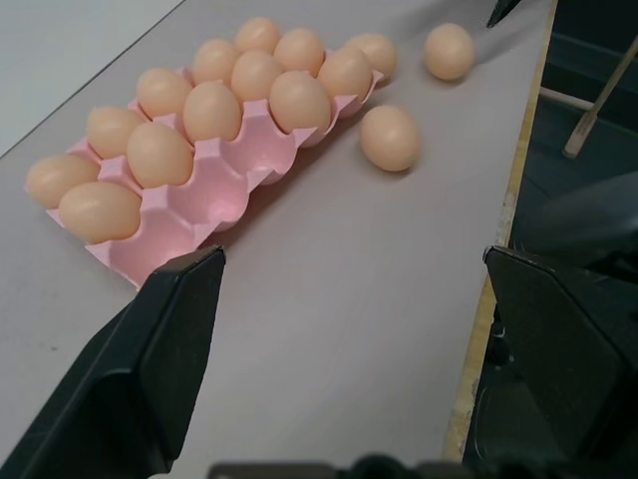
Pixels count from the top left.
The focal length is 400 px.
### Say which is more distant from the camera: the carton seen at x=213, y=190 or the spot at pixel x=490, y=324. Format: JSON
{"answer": "carton seen at x=213, y=190"}

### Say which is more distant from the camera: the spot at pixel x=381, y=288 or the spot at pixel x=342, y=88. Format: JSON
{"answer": "spot at pixel x=342, y=88"}

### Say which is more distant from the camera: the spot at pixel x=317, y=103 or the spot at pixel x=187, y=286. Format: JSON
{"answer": "spot at pixel x=317, y=103"}

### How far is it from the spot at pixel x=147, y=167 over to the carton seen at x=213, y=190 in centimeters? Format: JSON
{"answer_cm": 4.2}

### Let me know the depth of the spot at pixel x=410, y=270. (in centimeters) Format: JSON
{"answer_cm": 23.1}

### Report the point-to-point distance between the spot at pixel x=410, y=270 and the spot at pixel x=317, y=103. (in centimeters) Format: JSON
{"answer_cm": 12.4}

